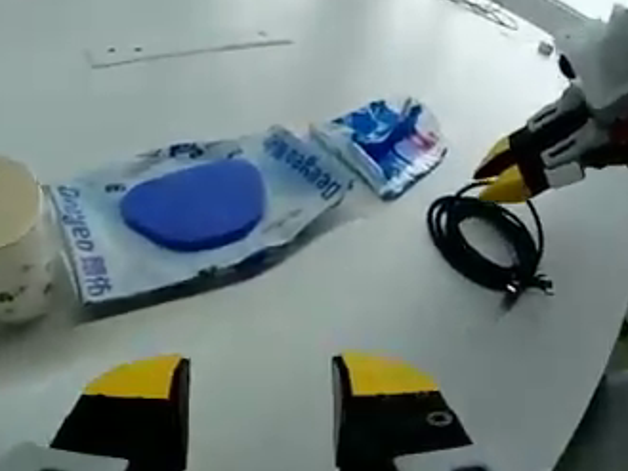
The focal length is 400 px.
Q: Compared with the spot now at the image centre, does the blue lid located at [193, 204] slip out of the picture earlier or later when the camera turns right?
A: earlier
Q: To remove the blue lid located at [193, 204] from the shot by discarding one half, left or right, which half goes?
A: left
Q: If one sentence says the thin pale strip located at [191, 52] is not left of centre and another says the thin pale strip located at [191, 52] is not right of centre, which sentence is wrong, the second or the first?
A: the first
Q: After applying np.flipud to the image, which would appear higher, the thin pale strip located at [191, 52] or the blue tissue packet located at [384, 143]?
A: the blue tissue packet
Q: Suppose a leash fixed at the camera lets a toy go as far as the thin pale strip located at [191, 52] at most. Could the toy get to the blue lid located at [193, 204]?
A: yes
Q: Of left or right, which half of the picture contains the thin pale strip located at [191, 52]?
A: left
